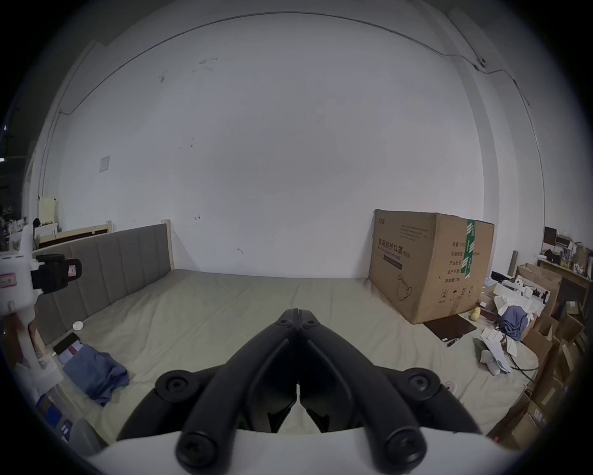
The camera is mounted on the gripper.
The depth of the spot at pixel 367,326 is 638 millimeters.
The spot at pixel 393,261 is at a depth of 883 millimeters.
Of the spot at pixel 206,365 and the spot at pixel 392,331, the lower depth value goes to the spot at pixel 206,365.
Taking depth into account, the spot at pixel 402,119 and the spot at pixel 393,261 are 1098 millimeters apart.
The depth of the spot at pixel 402,119 is 1000 millimeters.
From the look of it, the spot at pixel 283,158 is 1083 millimeters from the camera.
The depth at the spot at pixel 358,186 is 1114 millimeters.
